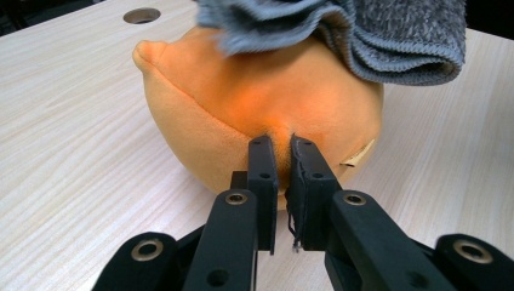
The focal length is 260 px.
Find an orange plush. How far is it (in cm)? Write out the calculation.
Pixel: (284, 92)
Endpoints: (150, 109), (378, 130)
Size in pixels = √((378 - 150)² + (130 - 109)²) = 229 px
Physical size ≈ 11.6 cm
Distance = focal length × physical size / size in pixels = 260 × 11.6 / 229 = 13.2 cm
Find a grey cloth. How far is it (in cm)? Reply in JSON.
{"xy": [397, 39], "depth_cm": 12.7}
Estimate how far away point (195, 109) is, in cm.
13.1
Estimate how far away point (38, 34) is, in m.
0.323
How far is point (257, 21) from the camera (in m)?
0.102
